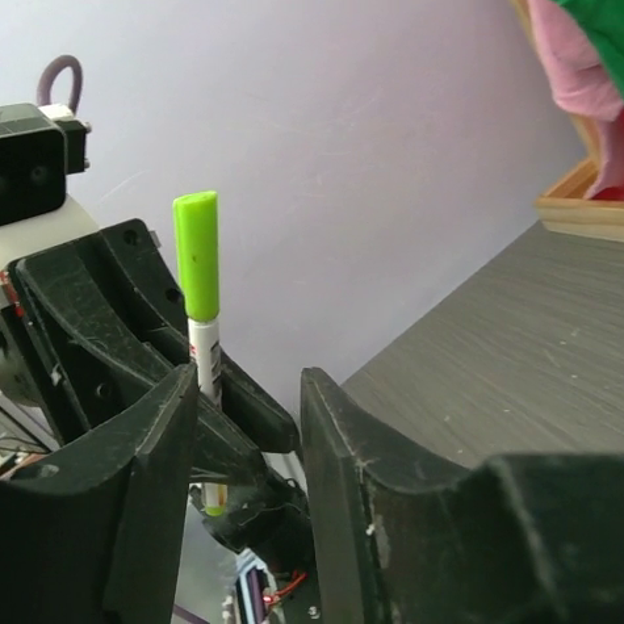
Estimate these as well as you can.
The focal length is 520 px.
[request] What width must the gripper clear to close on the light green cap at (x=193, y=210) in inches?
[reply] About 0.5 inches, judging by the image.
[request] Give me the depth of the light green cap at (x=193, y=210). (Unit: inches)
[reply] Depth: 5.7 inches.
